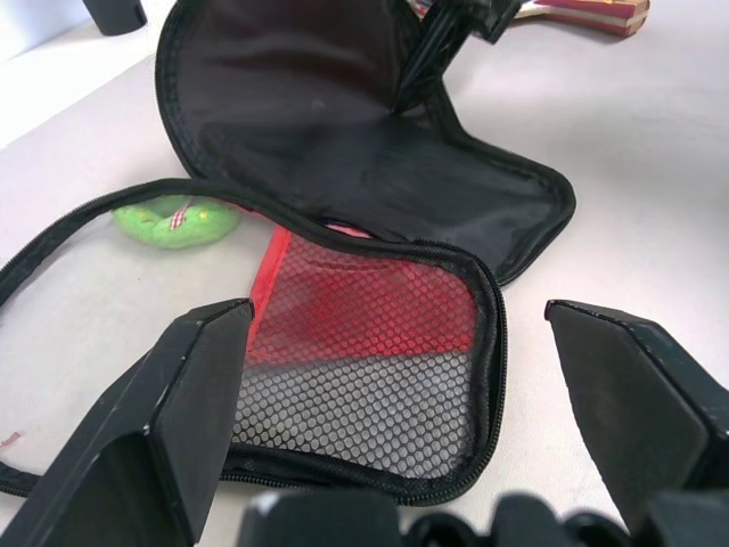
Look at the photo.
**Question:** What length does the green felt charm at [168, 221] have? Roughly is fine.
**Answer:** roughly 0.07 meters

